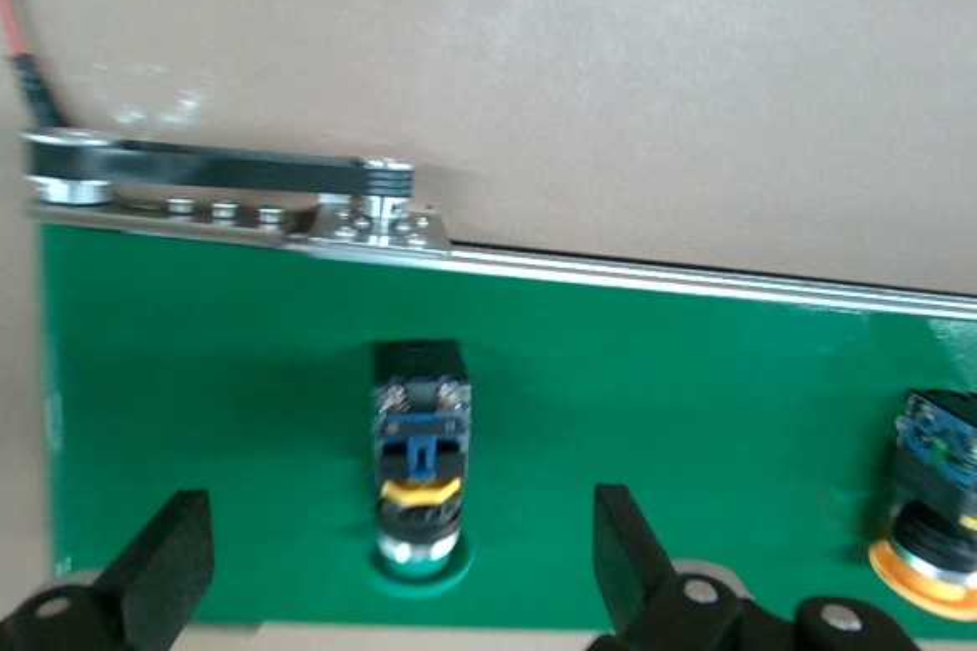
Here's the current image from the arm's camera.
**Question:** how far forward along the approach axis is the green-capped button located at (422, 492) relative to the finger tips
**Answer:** 4.1 cm

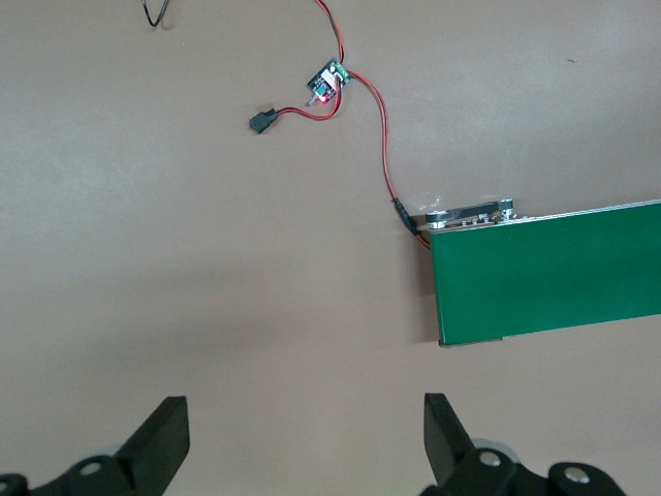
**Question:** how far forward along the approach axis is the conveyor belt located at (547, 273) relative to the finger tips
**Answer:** 34.7 cm

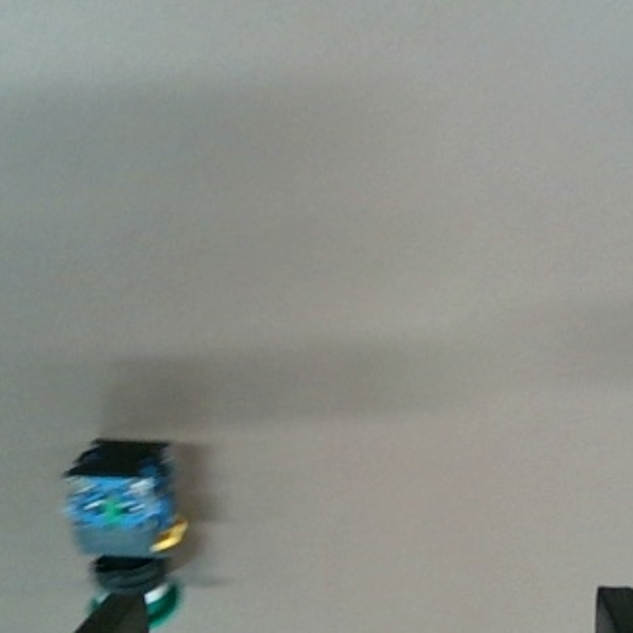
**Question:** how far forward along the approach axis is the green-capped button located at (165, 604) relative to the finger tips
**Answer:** 15.7 cm

